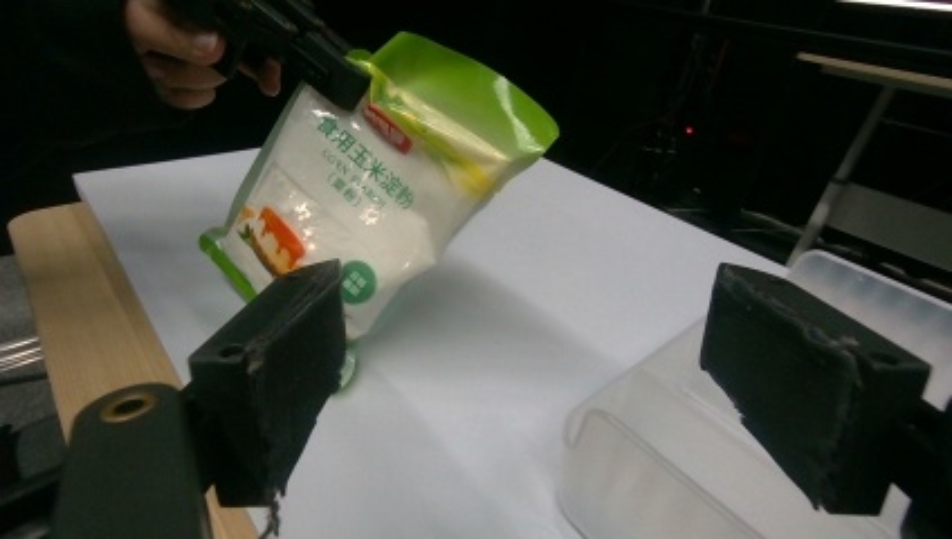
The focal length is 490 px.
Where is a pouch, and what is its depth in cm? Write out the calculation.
Location: (369, 192)
Edges: (295, 97), (446, 247)
Size in pixels = sqrt((446 - 295)**2 + (247 - 97)**2) = 213 px
Real size ~ 12.7 cm
Depth = focal length * real size / size in pixels = 490 * 12.7 / 213 = 29.2 cm
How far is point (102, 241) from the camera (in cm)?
43.8
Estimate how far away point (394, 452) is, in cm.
26.9
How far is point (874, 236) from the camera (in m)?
1.478
